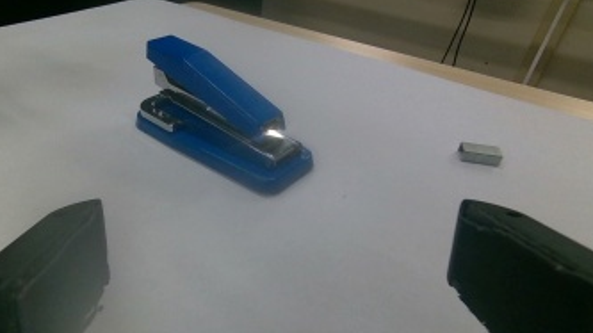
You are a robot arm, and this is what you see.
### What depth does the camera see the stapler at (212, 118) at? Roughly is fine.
10 inches

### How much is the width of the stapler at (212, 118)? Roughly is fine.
2 inches

